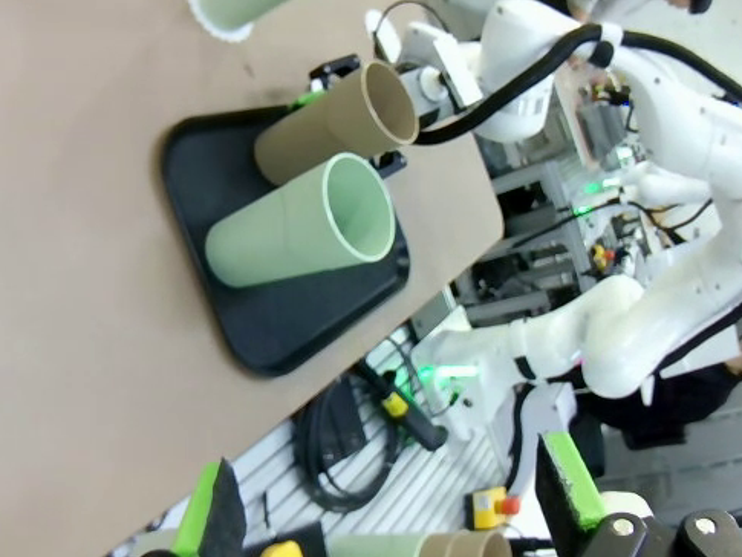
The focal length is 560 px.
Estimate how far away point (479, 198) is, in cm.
101.8
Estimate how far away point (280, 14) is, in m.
0.68
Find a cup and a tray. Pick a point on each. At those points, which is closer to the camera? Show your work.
Cup: pixel (306, 242), depth ≈ 41.4 cm
Tray: pixel (276, 325), depth ≈ 54.8 cm
Comparison: 41.4 < 54.8
Closer: cup
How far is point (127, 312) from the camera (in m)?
0.42
